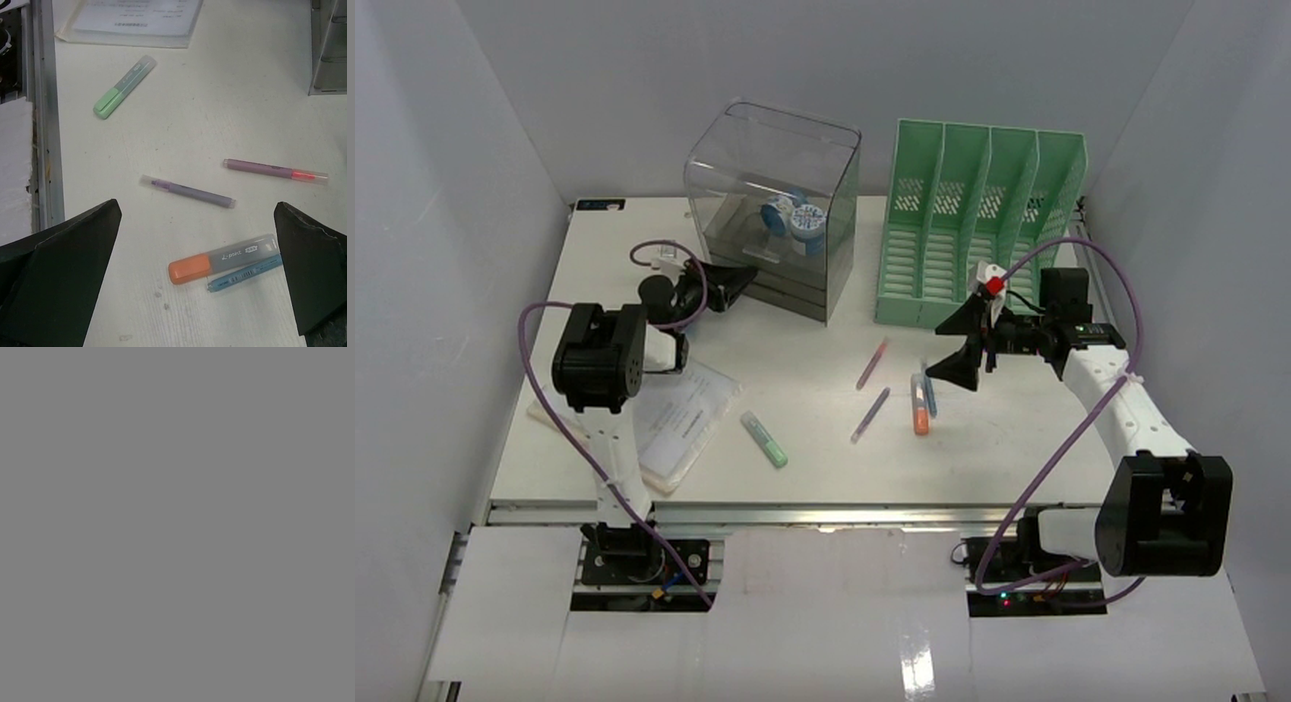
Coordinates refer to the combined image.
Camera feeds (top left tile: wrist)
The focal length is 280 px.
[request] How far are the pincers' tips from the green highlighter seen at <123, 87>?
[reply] Approximately 32.0cm
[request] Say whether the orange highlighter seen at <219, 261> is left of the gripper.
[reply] No
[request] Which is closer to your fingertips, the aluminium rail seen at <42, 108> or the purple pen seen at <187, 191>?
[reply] The purple pen
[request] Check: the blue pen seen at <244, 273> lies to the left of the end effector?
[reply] No
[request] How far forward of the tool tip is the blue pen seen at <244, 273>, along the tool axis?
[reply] Approximately 2.6cm
